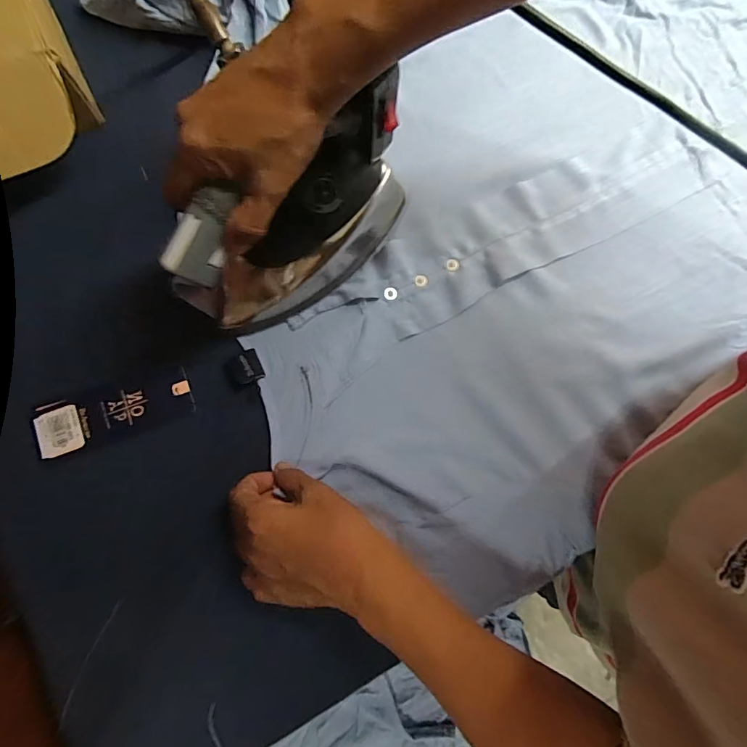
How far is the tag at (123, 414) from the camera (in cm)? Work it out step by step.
Opposite edges: (33, 437), (192, 387)
Actual span ~ 13.0 cm
Span in pixels = sqrt((192 - 33)**2 + (437 - 387)**2) = 167 px
Focal length ~ 450 px
Depth = focal length * actual span / span in pixels = 450 * 13.0 / 167 = 35.0 cm
